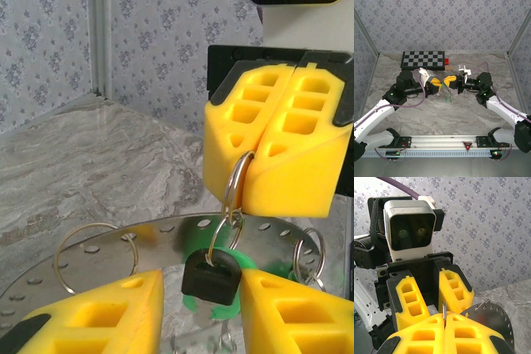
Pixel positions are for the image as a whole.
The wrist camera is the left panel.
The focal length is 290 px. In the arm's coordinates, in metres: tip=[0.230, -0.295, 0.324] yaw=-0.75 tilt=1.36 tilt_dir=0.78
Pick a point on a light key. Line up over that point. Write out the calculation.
Light key: at (211, 279)
Spot straight below the gripper: (200, 286)
Offset right in the picture ≈ 0.004 m
Offset up in the picture ≈ 0.002 m
Picture right, in the arm's axes = (cos(yaw), sin(yaw)) = (cos(-0.75), sin(-0.75)) = (0.732, -0.682)
Picture up, in the arm's axes = (-sin(yaw), cos(yaw)) = (0.682, 0.732)
Move = offset right × picture right + offset up × picture up = 0.004 × (0.732, -0.682) + 0.002 × (0.682, 0.732) = (0.004, -0.001) m
New position = tip + move = (0.230, -0.295) + (0.004, -0.001) = (0.234, -0.296) m
Distance to move = √(0.004² + (-0.001)²) = 0.004 m
Already lined up (within 0.02 m)? 0.004 < 0.02, so yes
